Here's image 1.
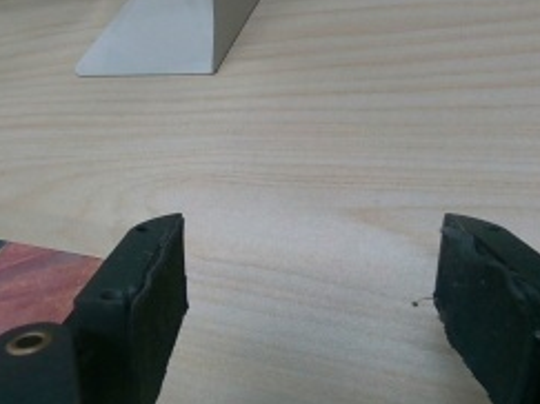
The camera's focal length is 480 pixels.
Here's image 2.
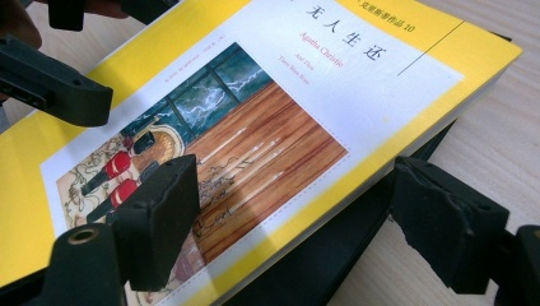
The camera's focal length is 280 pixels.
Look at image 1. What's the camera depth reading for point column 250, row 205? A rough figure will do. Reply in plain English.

Close to 152 mm.

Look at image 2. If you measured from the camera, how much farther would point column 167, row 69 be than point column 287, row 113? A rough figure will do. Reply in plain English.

32 mm more distance.

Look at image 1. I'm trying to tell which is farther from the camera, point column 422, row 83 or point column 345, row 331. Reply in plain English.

I think point column 422, row 83.

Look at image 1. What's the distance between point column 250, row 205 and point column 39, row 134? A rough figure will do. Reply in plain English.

118 mm or so.

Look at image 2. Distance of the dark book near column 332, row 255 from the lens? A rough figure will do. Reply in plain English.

It's 124 mm away.

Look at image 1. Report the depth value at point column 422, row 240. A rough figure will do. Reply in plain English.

Estimated at 127 mm.

